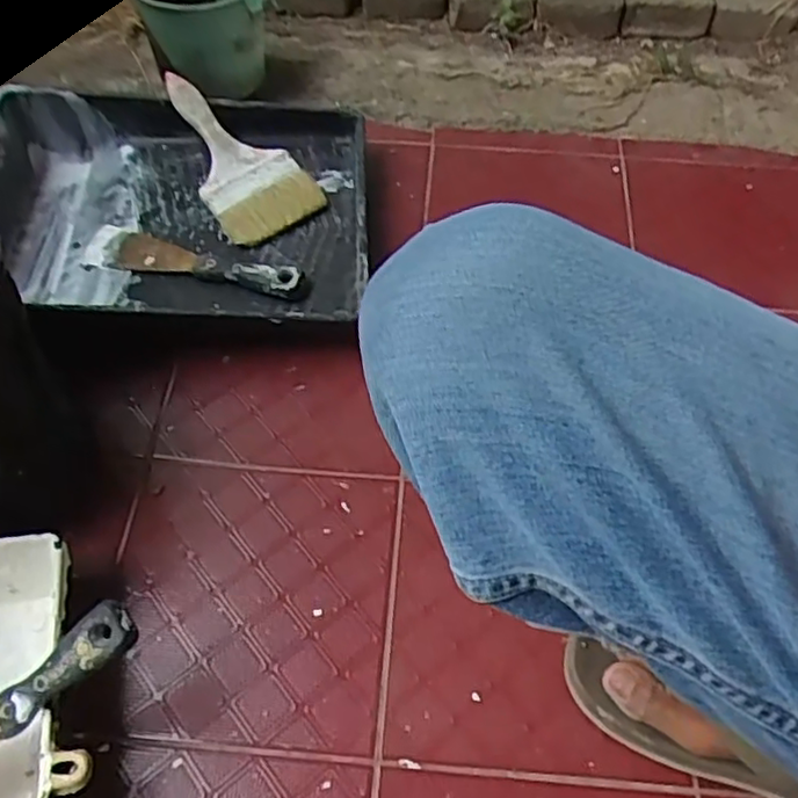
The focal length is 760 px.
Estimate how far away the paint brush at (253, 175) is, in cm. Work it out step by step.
Edge pixels: (164, 75), (303, 220)
Actual size across the line of sight ≈ 19.0 cm
Apparent size = √((303 − 164)² + (220 − 75)²) = 201 px
Depth = focal length × actual size ÷ apparent size = 760 × 19.0 ÷ 201 = 71.8 cm
